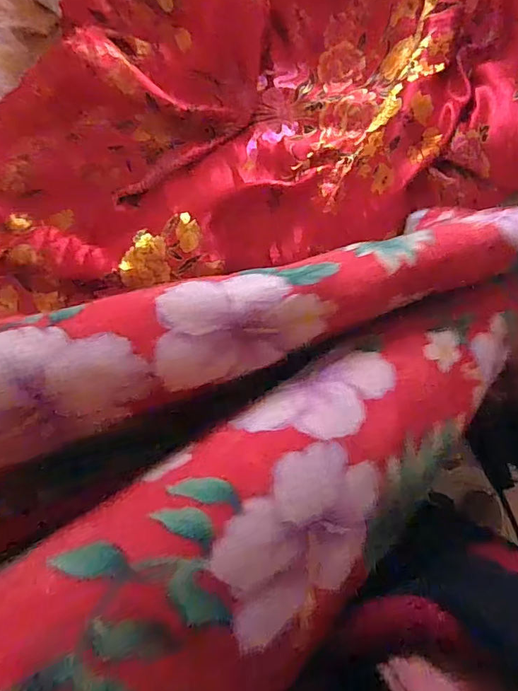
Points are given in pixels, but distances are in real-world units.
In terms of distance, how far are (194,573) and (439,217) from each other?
2.013ft

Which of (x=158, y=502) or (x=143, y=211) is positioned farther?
(x=143, y=211)

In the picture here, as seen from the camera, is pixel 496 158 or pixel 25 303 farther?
pixel 25 303

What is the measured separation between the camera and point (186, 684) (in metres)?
0.167

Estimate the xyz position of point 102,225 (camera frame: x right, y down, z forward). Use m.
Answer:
(-0.247, -0.207, 0.845)

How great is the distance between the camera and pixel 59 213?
871mm

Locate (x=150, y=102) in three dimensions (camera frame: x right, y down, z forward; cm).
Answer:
(-18.0, -42.7, 83.9)

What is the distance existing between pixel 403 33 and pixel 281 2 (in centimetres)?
24.8

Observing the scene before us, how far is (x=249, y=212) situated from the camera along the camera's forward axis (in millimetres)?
777

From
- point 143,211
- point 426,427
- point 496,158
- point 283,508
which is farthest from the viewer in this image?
point 143,211

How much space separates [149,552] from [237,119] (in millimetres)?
843

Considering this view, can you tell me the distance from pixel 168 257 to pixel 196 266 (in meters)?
0.045

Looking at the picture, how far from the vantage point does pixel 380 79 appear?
0.816m

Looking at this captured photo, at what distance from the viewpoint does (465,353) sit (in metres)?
0.278

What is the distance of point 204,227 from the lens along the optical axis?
0.769m

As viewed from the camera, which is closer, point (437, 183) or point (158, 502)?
point (158, 502)

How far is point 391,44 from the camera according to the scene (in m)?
0.833

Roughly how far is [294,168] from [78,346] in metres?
0.694

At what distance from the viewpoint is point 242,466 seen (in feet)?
0.633

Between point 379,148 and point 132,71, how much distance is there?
447mm

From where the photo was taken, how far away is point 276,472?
19.2cm

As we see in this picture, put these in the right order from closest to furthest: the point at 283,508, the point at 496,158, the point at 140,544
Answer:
the point at 140,544
the point at 283,508
the point at 496,158

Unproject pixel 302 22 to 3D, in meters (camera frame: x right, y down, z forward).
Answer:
(0.087, -0.640, 0.875)
